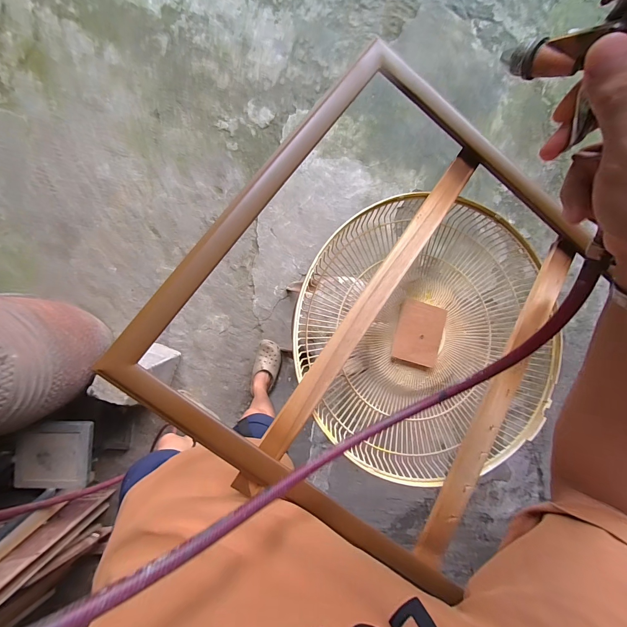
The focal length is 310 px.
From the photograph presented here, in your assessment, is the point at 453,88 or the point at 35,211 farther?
the point at 453,88

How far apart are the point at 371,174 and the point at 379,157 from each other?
0.081 metres

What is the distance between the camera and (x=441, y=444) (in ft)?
1.713

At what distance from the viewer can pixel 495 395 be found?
466mm

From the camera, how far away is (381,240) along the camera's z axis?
51.6 centimetres

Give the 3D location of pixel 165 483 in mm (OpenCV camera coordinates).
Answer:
(-246, 285, 513)

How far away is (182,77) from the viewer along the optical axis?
50.98 inches

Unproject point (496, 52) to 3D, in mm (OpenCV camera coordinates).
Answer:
(888, -1263, 1469)

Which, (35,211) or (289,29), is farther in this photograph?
(289,29)

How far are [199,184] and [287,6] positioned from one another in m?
0.900

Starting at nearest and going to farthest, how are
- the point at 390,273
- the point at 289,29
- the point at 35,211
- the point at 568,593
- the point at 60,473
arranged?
the point at 568,593 < the point at 390,273 < the point at 60,473 < the point at 35,211 < the point at 289,29

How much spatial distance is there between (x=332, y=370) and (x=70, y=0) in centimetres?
187.8

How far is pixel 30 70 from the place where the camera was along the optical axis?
122.3cm

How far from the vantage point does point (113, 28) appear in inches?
49.75

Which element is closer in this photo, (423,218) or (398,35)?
(423,218)

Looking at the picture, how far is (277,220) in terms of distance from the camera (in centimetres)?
136.9

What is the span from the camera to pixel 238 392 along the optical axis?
1.354m

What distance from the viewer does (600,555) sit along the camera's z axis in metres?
0.222

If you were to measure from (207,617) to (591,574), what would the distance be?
11.41 inches

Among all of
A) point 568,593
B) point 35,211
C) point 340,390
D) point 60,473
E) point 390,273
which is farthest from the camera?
point 35,211

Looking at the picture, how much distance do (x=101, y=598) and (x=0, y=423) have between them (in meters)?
0.887

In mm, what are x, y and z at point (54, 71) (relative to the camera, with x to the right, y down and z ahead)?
(-1046, -976, 1235)

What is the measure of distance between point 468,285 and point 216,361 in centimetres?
110.0
